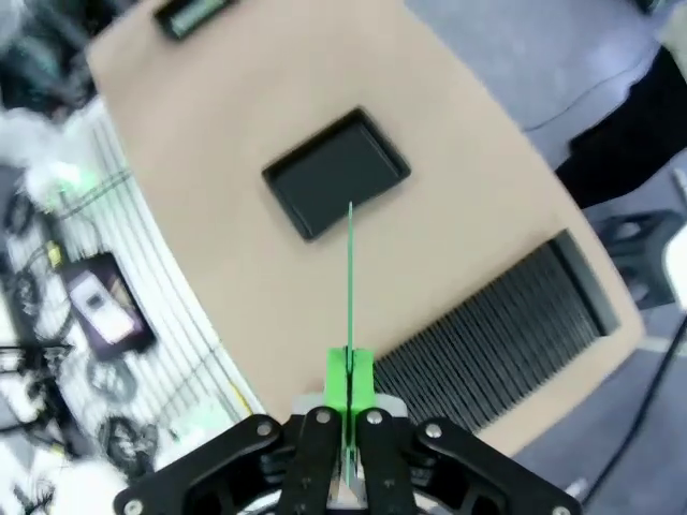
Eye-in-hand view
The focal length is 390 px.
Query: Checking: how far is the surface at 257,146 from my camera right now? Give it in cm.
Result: Roughly 61.1 cm.
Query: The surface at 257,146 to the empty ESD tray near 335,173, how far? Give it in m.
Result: Roughly 0.144 m.
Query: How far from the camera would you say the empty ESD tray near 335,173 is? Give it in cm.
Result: Roughly 59.2 cm.
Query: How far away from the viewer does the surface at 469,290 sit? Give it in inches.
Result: Roughly 22.0 in.
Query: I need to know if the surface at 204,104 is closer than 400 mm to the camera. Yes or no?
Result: No.
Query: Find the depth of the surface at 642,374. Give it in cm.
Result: Roughly 130.8 cm.
